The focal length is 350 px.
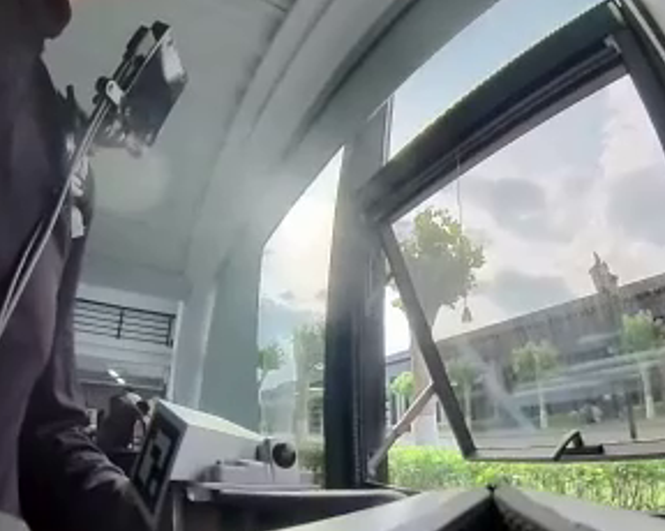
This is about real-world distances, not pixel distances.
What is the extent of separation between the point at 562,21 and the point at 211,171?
2590 mm

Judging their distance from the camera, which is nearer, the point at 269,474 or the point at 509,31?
the point at 269,474

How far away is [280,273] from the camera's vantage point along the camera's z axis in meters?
1.578

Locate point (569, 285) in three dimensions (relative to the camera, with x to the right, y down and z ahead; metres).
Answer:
(0.479, 0.029, 0.611)

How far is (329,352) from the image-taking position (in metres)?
0.973

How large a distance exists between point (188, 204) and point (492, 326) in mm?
2940

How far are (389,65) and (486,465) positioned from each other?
1.296m

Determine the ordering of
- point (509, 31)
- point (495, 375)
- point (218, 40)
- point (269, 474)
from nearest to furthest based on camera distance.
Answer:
point (269, 474) → point (509, 31) → point (495, 375) → point (218, 40)

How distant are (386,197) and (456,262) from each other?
0.270 m

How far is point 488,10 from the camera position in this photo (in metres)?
0.732

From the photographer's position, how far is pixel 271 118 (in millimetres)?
1883

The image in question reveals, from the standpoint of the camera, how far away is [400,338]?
40.01 inches

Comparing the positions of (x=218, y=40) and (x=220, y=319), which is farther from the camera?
(x=220, y=319)

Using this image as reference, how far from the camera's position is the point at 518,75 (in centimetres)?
59.0

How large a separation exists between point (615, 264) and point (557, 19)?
1.649 ft

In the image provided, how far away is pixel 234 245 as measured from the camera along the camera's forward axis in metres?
2.935

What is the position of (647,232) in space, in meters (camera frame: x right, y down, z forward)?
(0.556, -0.087, 0.466)

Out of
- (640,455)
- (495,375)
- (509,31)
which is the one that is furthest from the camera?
(495,375)

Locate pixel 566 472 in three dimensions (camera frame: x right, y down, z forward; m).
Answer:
(0.514, 0.496, 0.602)

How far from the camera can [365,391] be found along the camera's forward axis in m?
0.896

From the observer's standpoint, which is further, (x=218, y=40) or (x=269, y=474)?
(x=218, y=40)

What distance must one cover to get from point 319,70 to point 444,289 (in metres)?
1.139

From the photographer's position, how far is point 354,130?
1216 millimetres
